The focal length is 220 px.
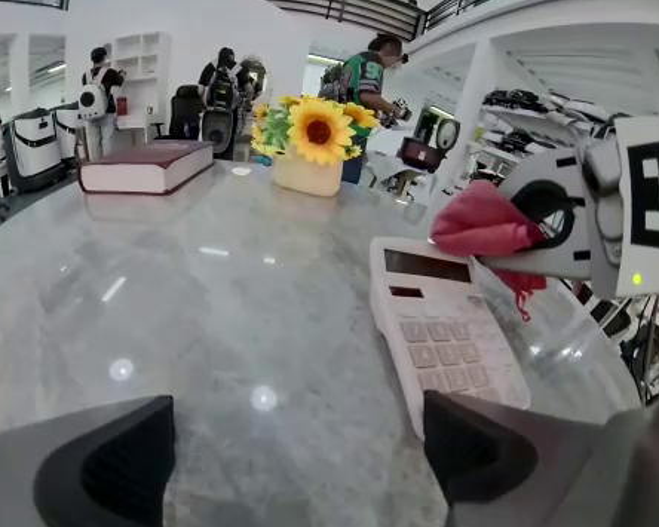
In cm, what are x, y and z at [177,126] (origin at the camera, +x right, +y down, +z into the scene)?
(-202.0, -195.8, 246.3)

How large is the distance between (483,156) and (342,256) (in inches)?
107.68

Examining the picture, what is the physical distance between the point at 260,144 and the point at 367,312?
1.061 feet

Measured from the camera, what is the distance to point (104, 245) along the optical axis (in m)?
0.156

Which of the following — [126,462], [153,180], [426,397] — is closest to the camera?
[126,462]

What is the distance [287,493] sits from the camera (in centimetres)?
6.7

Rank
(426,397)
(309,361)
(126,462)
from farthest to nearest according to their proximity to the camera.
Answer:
(309,361) → (426,397) → (126,462)

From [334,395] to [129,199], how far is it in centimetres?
34.9

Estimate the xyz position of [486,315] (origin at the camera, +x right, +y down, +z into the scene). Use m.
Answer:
(0.144, 0.044, 0.182)

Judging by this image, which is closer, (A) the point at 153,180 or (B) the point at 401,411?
(B) the point at 401,411

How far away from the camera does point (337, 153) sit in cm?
33.1

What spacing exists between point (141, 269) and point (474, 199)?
28.2 cm

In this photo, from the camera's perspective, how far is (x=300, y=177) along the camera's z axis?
1.239 feet

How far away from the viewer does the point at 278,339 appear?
13.6 cm

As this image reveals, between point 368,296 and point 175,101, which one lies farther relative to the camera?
point 175,101

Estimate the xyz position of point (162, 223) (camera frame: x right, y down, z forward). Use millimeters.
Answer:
(-184, -50, 210)

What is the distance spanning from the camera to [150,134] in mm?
2285

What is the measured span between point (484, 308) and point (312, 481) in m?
0.200

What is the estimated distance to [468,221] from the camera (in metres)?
0.178

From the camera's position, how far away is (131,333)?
0.103 metres

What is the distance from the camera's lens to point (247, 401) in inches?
3.83

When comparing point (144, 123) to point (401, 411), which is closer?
point (401, 411)

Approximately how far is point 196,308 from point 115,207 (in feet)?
0.754
